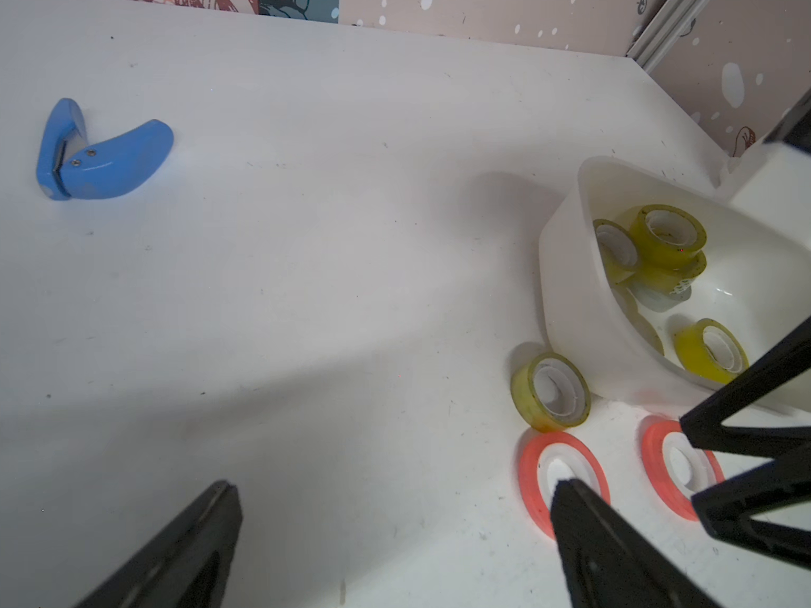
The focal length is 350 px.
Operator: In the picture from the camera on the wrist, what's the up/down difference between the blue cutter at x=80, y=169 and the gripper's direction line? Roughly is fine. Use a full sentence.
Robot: In the gripper frame, the vertical correction needed to align with the blue cutter is 6 centimeters up.
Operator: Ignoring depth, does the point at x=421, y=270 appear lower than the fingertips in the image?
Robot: No.
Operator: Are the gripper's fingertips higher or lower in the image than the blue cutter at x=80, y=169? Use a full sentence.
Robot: In the image, the gripper's fingertips appear lower than the blue cutter at x=80, y=169.
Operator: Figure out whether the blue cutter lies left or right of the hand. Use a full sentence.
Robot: From the hand's current position, the blue cutter is to the left.
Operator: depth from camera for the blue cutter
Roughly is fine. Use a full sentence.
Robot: The blue cutter lies at roughly 18 centimeters from the camera.
